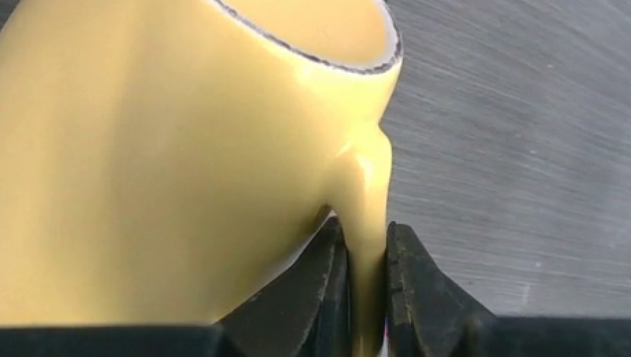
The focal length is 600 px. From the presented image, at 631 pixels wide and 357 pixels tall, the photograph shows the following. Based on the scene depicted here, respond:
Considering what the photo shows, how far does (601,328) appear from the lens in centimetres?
3.4

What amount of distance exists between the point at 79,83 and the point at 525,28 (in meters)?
0.367

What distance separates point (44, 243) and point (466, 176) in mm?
330

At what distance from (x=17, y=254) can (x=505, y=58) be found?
0.355 m

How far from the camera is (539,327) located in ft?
0.112

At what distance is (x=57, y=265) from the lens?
0.102 metres

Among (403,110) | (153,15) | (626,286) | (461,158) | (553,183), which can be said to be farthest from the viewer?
(626,286)

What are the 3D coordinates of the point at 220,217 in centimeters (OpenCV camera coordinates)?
(-1.6, 0.7, 10.2)

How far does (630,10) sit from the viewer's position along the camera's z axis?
0.452 metres

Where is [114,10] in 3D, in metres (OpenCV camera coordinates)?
(-0.029, -0.025, 0.090)

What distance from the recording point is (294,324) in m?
0.085

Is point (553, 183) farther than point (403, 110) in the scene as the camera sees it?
Yes

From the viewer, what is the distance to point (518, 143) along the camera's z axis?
41.6 centimetres

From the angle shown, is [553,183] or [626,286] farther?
[626,286]

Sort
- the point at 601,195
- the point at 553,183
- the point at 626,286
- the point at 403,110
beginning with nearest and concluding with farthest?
the point at 403,110
the point at 553,183
the point at 601,195
the point at 626,286

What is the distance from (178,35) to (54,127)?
0.026 meters

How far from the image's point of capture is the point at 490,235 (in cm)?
41.7

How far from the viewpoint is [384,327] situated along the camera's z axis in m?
0.116

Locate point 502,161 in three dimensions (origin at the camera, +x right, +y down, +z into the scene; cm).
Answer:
(13.3, -1.2, 41.1)

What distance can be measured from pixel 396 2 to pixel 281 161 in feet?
0.885

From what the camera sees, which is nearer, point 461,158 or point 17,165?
point 17,165

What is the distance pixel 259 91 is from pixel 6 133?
1.66 inches

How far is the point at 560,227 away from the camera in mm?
455
